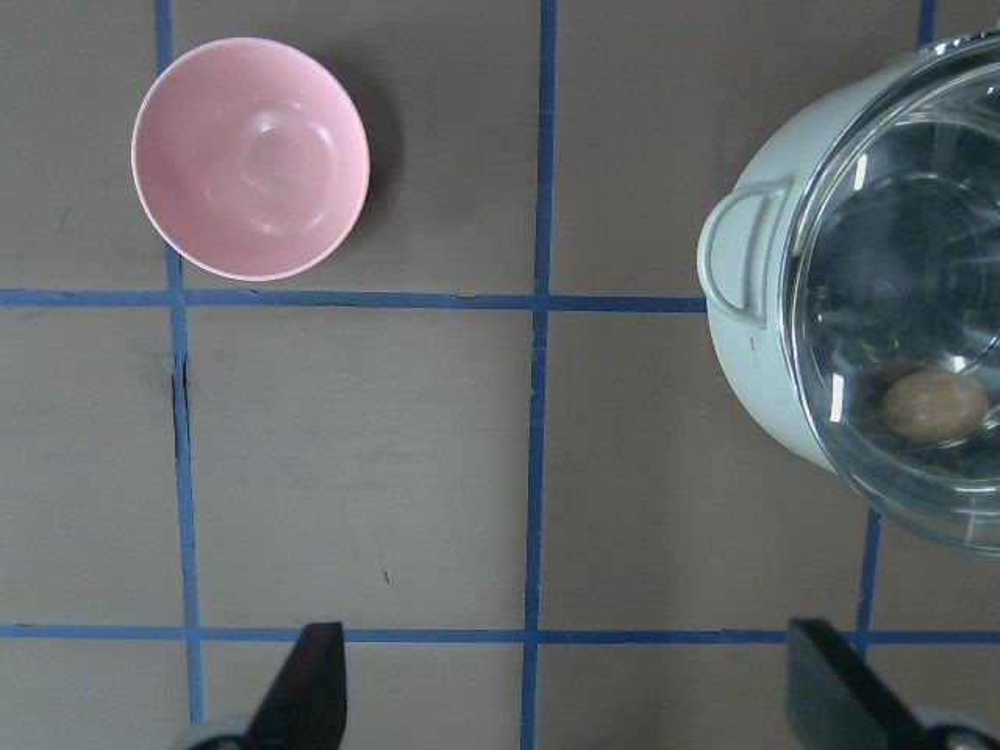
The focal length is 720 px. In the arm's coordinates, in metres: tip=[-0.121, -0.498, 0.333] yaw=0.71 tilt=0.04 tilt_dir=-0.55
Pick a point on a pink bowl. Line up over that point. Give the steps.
Pink bowl: at (250, 157)
Where the gripper would land: (517, 392)
Gap right in the image: about -0.168 m
Gap up in the image: about 0.154 m
Image right, in the arm's axes = (cos(yaw), sin(yaw)) = (cos(0.71), sin(0.71)) = (0.758, 0.652)
Image up, in the arm's axes = (-sin(yaw), cos(yaw)) = (-0.652, 0.758)
Move = gap right * image right + gap up * image up = -0.168 * (0.758, 0.652) + 0.154 * (-0.652, 0.758) = (-0.228, 0.007) m
New position = tip + move = (-0.121, -0.498) + (-0.228, 0.007) = (-0.349, -0.491) m
Length of the move = sqrt((-0.228)^2 + 0.007^2) = 0.228 m
Lined up before moving (within 0.02 m)? 0.228 >= 0.02, so no
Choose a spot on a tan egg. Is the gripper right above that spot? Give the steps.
Tan egg: at (933, 402)
Where the gripper would land: (517, 392)
Gap right in the image: about 0.242 m
Gap up in the image: about 0.004 m
Image right, in the arm's axes = (cos(yaw), sin(yaw)) = (cos(0.71), sin(0.71)) = (0.758, 0.652)
Image up, in the arm's axes = (-sin(yaw), cos(yaw)) = (-0.652, 0.758)
Move = gap right * image right + gap up * image up = 0.242 * (0.758, 0.652) + 0.004 * (-0.652, 0.758) = (0.181, 0.161) m
New position = tip + move = (-0.121, -0.498) + (0.181, 0.161) = (0.060, -0.337) m
Length of the move = sqrt(0.181^2 + 0.161^2) = 0.242 m
Lined up (within 0.02 m)? 0.242 >= 0.02, so no
